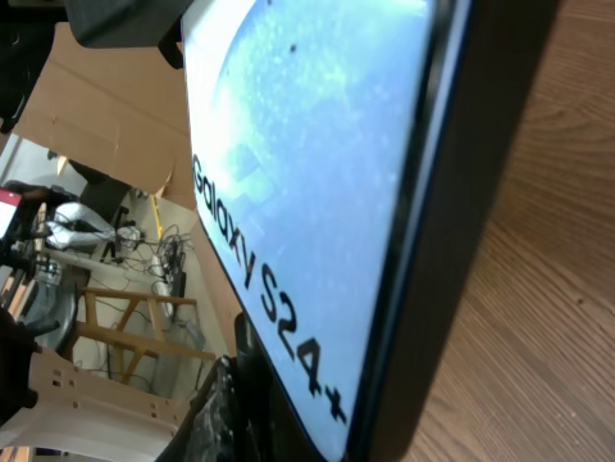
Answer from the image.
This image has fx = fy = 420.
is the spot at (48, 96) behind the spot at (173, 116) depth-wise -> no
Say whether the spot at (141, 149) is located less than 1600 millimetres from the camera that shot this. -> yes
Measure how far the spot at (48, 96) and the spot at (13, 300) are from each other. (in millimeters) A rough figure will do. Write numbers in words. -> one thousand nine hundred two millimetres
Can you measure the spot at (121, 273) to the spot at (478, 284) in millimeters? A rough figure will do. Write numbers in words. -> two thousand nine hundred sixty-seven millimetres
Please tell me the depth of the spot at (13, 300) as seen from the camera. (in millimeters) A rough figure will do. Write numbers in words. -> two thousand seventy-four millimetres
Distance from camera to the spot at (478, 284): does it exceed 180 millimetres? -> yes
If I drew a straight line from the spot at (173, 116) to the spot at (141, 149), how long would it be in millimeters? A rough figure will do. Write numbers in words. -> ninety-five millimetres
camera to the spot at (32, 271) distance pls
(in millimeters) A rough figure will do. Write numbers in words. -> two thousand twenty-one millimetres
